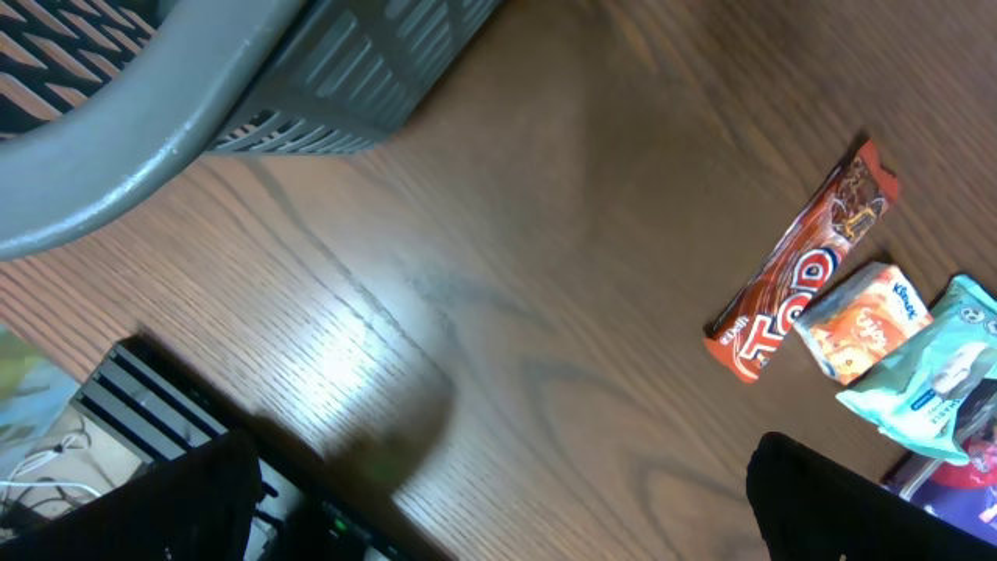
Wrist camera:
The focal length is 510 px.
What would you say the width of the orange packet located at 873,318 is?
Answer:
5.4cm
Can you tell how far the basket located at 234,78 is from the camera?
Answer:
11.4cm
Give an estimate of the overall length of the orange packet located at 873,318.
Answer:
7.7cm
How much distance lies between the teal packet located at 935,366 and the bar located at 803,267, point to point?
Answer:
10.8cm
